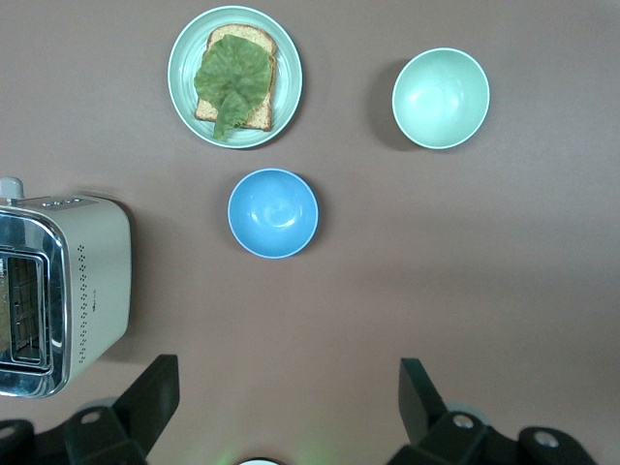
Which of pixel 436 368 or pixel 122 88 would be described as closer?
pixel 122 88

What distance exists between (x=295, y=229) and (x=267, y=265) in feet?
0.285

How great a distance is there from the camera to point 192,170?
0.605 metres

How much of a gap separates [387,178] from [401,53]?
18.7 cm

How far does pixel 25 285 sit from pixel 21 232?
0.273 feet

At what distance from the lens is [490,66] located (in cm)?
56.1

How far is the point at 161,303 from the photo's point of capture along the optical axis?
649 millimetres

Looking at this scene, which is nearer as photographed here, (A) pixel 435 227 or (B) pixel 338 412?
(A) pixel 435 227

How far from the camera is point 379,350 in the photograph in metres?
0.652

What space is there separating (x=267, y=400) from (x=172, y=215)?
1.209 feet

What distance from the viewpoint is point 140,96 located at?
583 mm

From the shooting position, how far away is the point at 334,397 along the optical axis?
671 mm

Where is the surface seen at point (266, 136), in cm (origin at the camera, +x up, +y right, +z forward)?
(15.3, -7.1, 57.3)

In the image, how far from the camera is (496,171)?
590 millimetres

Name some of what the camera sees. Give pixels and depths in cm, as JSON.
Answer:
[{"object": "blue bowl", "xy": [273, 212], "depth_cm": 60.0}, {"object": "paler mint bowl", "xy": [442, 98], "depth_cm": 56.1}, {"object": "toaster", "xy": [63, 290], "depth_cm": 45.9}]

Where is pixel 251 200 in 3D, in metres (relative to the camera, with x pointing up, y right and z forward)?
(0.057, -0.097, 0.590)

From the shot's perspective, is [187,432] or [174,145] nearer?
[174,145]

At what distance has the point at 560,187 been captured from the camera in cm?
59.1
